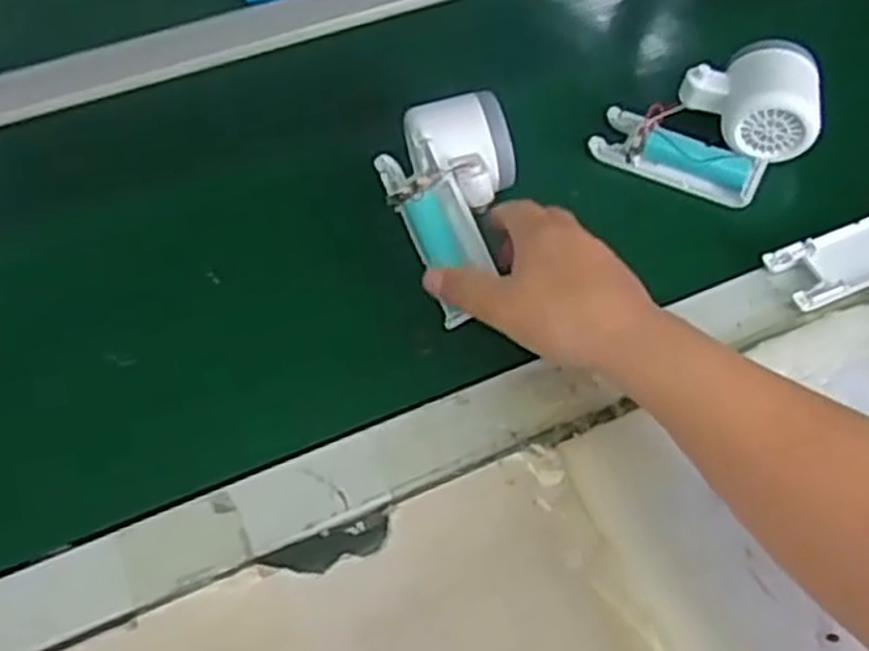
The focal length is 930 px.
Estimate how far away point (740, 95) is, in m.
0.54
